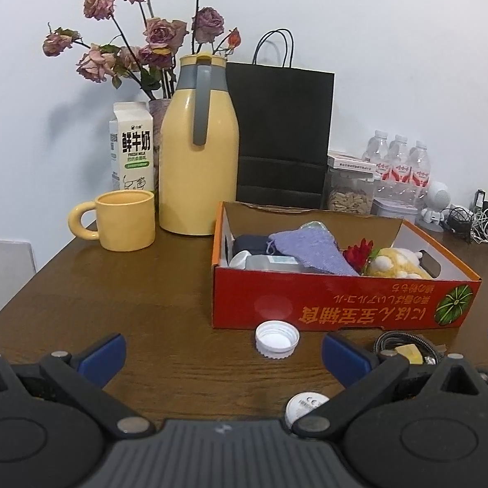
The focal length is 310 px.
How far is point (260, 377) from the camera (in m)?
0.250
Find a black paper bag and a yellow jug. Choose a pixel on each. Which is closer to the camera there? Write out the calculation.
Black paper bag: pixel (282, 132), depth ≈ 58.5 cm
Yellow jug: pixel (198, 148), depth ≈ 46.1 cm
Comparison: 46.1 < 58.5
Closer: yellow jug
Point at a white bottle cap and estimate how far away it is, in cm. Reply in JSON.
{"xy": [276, 339], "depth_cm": 27.2}
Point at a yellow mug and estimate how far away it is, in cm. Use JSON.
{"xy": [121, 219], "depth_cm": 43.5}
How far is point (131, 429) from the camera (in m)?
0.057
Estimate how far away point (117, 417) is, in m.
0.061
